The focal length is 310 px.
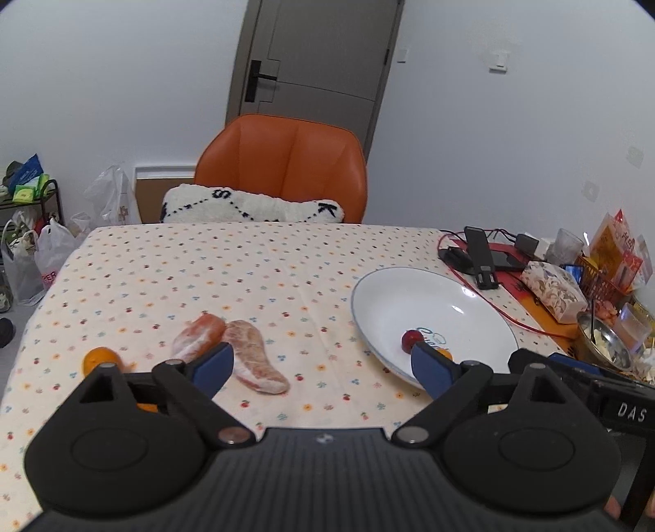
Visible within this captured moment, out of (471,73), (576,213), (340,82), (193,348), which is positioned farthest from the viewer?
(340,82)

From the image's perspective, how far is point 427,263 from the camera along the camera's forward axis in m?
0.518

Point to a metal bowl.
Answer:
(608, 338)

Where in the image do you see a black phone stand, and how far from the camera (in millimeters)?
(481,258), 499 millimeters

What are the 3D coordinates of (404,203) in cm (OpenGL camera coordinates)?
(42.0, 37.4, -153.6)

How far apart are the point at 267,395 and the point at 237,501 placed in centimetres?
21.7

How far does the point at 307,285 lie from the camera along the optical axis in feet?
1.293

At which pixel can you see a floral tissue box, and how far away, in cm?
(552, 290), 45.1 cm

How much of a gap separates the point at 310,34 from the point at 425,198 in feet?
3.592

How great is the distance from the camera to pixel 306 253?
467 millimetres

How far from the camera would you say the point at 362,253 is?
1.634ft

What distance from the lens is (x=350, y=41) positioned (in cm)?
136.6

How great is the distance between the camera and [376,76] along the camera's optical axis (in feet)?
5.050

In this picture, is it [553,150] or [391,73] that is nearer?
[553,150]

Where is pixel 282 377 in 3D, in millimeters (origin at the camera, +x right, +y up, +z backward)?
(-36, -89, -253)

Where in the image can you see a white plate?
(434,298)

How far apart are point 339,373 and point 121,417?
24.2 centimetres

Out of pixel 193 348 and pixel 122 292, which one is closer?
pixel 193 348

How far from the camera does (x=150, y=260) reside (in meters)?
0.369

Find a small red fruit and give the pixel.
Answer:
[411,339]

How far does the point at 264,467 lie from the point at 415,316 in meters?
0.343

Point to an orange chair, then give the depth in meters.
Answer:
(282, 163), 0.829 meters

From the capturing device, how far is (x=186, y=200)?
712 millimetres
